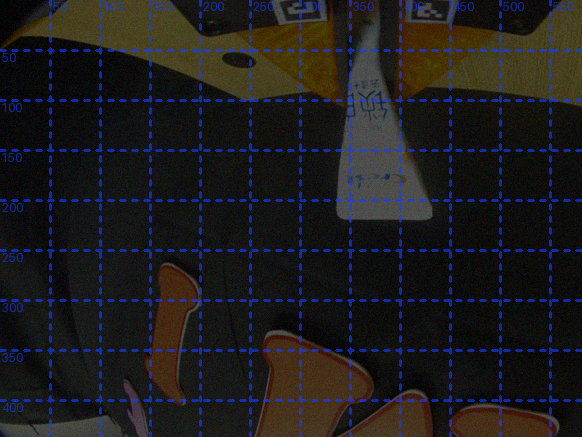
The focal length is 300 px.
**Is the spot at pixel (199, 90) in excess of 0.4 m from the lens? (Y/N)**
Y

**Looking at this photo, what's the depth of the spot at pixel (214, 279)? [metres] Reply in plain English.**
Roughly 0.437 m.

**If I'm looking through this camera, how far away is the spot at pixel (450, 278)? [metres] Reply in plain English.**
That's 0.237 m.

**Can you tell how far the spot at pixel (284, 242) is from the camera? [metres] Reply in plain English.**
The camera is 0.374 m from the spot at pixel (284, 242).

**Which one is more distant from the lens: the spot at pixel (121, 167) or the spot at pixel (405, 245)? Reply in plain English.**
Looks like the spot at pixel (121, 167).

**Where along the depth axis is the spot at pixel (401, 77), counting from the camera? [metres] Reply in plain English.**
It's about 0.105 m away.

